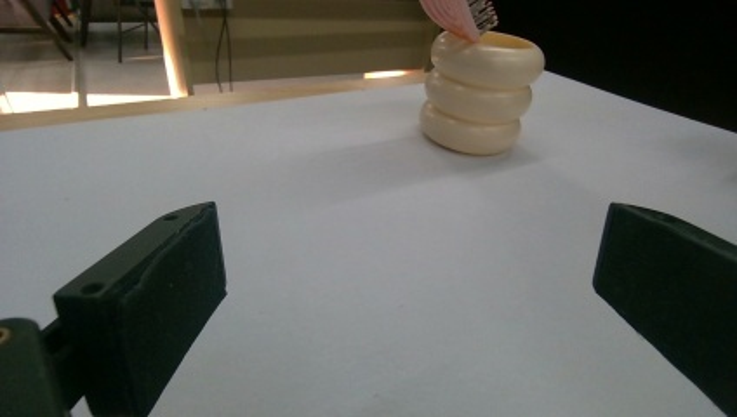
### Check: the spot at 527,132 nearer than 20 cm to camera?
No.

### Determine the additional camera distance of the spot at 146,174 over the spot at 426,377.
11.4 cm.

### how far away is the spot at 718,174 from the spot at 527,132
19.3 cm.

### Work out how far the spot at 146,174 is from the spot at 610,261.
30.4 cm.

### i need the depth for the spot at 557,398
17.1 cm.

### From where this photo was taken, how far away is the spot at 470,40?
31.8 cm.

### Is the spot at 718,174 more than 60 cm from where the picture was taken?
No.

